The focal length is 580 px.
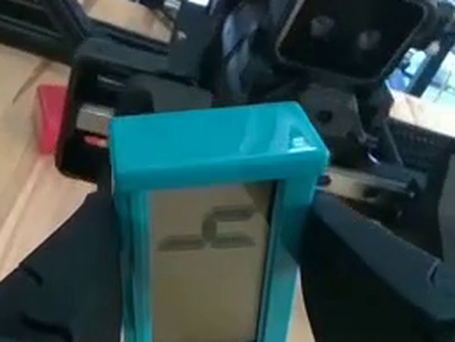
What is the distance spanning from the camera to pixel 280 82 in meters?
0.23

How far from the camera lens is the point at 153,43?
1.931ft

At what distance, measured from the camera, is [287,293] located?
0.12 metres

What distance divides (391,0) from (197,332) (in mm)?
135

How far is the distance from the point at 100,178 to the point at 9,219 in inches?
6.98

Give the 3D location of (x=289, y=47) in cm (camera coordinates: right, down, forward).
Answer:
(2.3, -4.6, 21.5)

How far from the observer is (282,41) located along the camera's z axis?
213mm

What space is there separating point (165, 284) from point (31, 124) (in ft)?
1.24

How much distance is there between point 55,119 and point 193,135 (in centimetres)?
35.8

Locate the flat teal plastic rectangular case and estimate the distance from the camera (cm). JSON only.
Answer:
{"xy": [205, 247], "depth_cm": 10.4}

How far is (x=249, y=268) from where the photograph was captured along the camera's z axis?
0.11 m

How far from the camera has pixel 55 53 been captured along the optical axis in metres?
0.53

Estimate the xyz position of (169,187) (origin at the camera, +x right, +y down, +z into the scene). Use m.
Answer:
(-0.009, 0.002, 0.092)

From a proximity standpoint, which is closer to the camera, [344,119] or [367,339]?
[367,339]

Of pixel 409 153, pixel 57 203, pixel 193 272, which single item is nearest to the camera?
pixel 193 272

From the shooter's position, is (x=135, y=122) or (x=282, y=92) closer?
(x=135, y=122)

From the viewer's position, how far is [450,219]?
0.21 meters

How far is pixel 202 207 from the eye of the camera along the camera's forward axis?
99 millimetres
